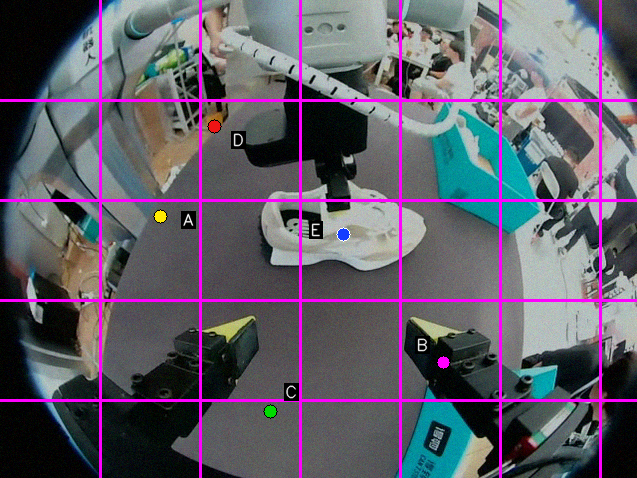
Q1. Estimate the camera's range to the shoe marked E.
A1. 288 mm.

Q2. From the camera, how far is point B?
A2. 66 mm.

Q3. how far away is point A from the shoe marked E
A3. 399 mm.

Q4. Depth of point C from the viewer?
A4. 239 mm.

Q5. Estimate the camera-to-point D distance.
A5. 1531 mm.

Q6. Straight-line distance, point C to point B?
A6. 308 mm.

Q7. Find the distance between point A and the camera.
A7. 341 mm.

